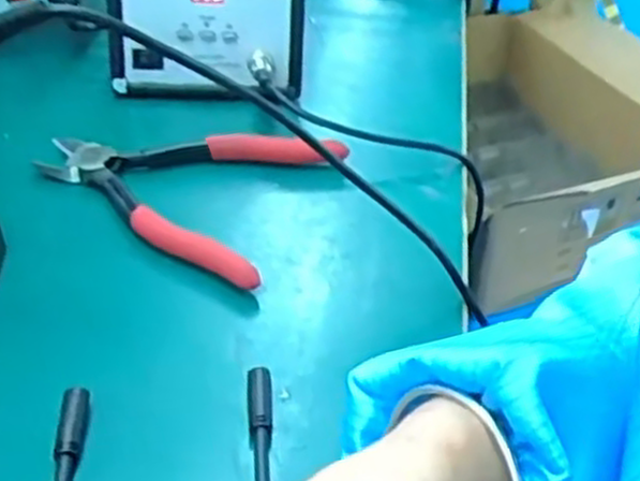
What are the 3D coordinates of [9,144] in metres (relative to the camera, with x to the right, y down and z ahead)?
(-0.193, -0.060, 0.552)

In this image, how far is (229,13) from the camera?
59.5 centimetres

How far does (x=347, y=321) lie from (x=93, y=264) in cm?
14.4

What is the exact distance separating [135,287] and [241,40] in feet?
0.711

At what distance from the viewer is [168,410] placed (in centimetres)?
40.3

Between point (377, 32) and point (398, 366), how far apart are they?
0.489 m

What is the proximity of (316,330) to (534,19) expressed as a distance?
2027mm

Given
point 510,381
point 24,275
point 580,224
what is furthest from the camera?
point 580,224

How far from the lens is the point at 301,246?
0.487m

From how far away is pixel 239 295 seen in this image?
0.451 metres

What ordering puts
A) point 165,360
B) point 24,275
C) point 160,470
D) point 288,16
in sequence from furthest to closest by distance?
point 288,16 → point 24,275 → point 165,360 → point 160,470

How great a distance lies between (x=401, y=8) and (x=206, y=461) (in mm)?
533

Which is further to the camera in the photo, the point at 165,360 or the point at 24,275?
the point at 24,275

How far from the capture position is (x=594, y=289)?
1.197ft

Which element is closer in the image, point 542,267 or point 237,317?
point 237,317

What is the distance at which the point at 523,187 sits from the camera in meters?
1.908

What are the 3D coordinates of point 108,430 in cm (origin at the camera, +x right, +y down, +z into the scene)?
(-9.4, 8.5, 39.7)

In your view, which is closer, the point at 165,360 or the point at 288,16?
the point at 165,360

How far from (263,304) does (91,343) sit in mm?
86

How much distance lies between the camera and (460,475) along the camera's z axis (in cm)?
26.6

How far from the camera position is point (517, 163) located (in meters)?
1.987

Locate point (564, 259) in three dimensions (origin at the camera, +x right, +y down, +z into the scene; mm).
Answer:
(450, 35, 1559)

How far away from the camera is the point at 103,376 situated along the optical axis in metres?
0.416
